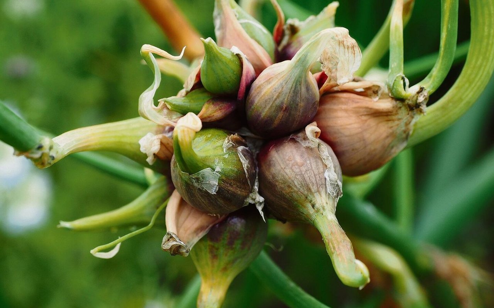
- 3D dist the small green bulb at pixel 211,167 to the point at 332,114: 37 mm.
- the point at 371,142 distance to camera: 194 mm.
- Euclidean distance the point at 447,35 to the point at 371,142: 33 mm.
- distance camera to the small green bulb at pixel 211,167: 180 mm.
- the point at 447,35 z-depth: 189 mm.
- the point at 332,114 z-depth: 195 mm.
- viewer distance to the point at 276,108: 186 mm.
